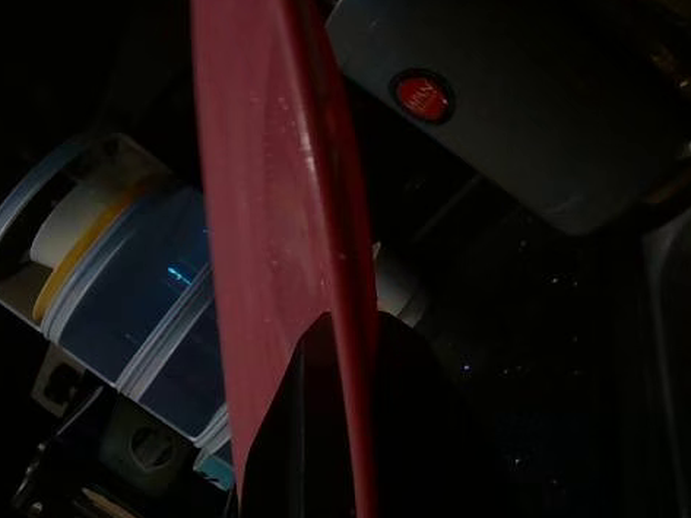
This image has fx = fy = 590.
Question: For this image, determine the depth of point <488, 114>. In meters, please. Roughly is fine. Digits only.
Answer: 0.38

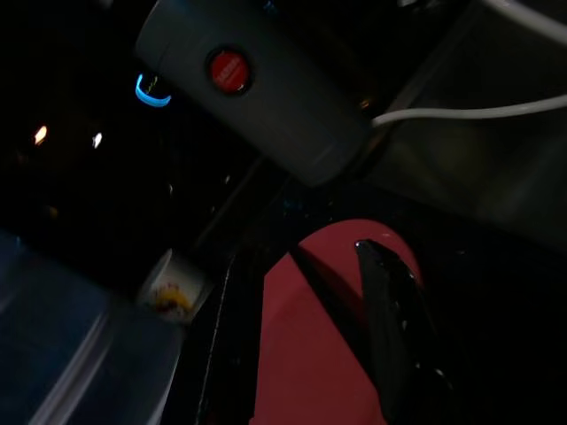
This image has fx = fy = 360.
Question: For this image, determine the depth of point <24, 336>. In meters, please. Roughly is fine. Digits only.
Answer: 0.34

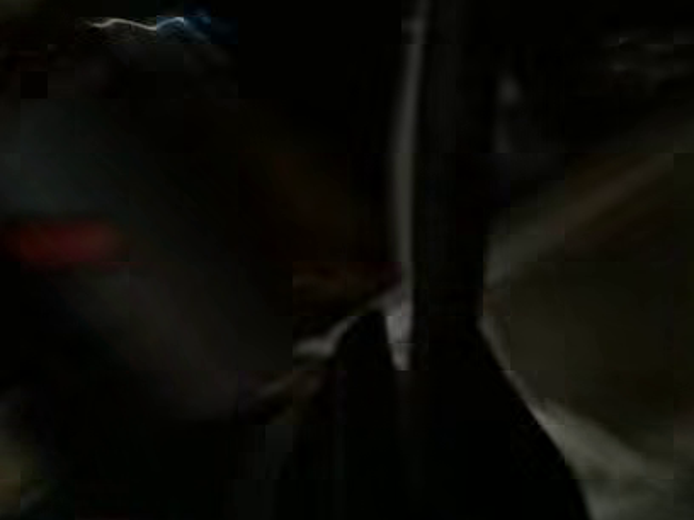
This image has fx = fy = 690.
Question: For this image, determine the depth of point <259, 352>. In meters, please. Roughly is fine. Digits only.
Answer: 0.44

